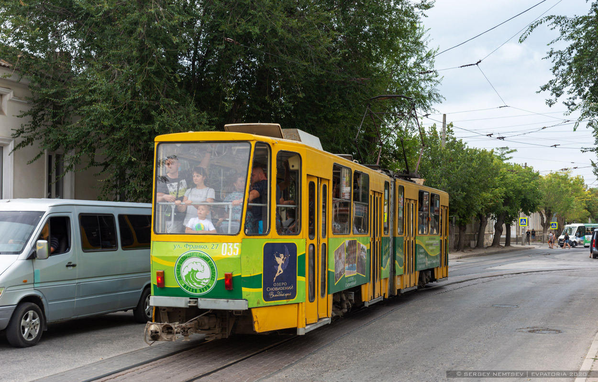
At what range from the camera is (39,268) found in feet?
29.1

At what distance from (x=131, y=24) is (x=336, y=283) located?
28.5 feet

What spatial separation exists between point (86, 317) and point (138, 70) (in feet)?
22.1

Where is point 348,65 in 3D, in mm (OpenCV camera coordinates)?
(1552, -3937, 18219)

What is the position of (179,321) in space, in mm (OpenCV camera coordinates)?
(-1623, 1773, 7902)

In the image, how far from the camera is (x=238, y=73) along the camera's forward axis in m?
17.2

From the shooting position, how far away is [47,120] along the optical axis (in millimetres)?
16516

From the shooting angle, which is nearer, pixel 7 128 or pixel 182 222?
pixel 182 222

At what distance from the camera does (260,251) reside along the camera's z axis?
25.0 ft

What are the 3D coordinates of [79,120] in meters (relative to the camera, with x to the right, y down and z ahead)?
(-5.63, -1.81, 14.92)

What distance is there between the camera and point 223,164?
773cm

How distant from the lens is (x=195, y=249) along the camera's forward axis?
7617 mm

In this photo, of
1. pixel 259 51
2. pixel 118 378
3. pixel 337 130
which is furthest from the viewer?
pixel 337 130

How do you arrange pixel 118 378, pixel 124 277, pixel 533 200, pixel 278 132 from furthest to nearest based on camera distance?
pixel 533 200, pixel 124 277, pixel 278 132, pixel 118 378

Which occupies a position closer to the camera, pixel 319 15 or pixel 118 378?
pixel 118 378

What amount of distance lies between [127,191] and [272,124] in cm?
771

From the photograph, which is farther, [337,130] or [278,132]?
[337,130]

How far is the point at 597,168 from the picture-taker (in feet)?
59.7

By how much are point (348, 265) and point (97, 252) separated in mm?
4320

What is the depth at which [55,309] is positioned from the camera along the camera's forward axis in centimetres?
909

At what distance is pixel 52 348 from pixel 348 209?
512 centimetres

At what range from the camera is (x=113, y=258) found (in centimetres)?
1037

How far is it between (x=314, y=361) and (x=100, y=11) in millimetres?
10646
